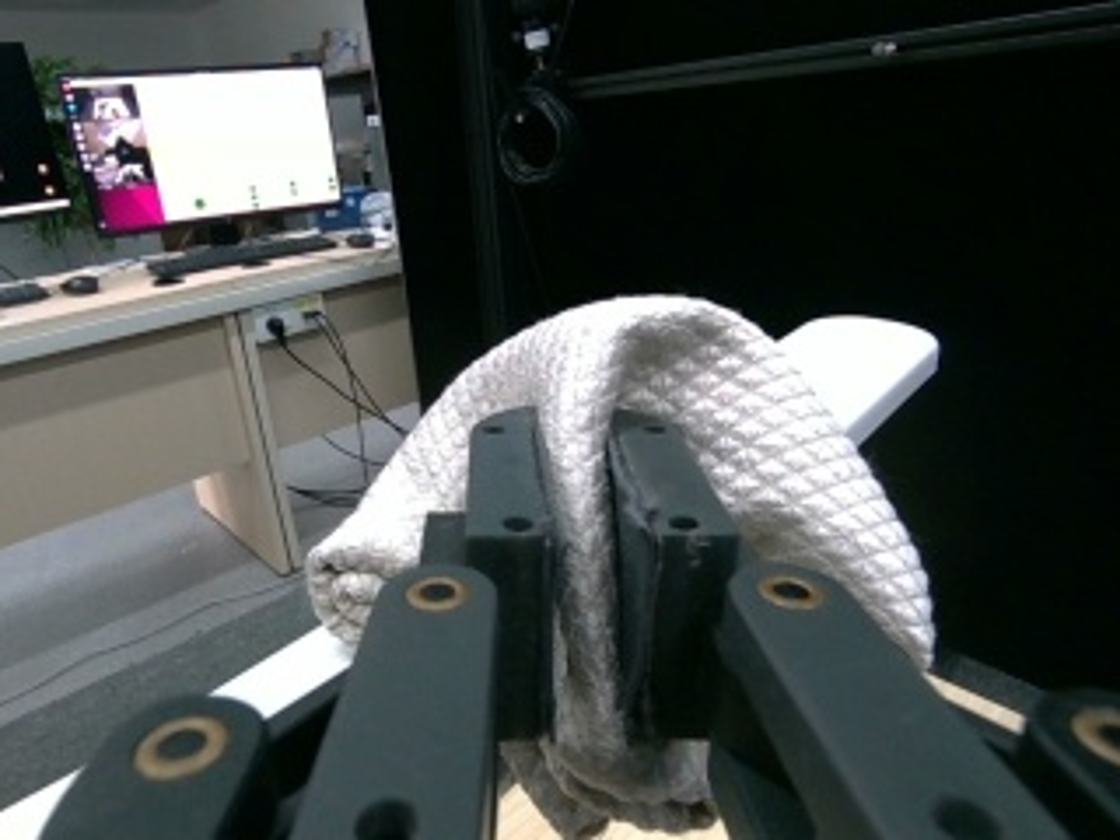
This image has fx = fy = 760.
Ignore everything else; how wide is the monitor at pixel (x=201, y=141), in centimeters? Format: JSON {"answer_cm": 35.9}
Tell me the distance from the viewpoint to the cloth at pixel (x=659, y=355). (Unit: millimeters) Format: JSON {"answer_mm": 111}
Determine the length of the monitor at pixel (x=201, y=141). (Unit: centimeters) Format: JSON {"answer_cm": 58.9}
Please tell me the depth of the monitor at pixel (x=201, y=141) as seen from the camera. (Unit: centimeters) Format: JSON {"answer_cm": 181.2}
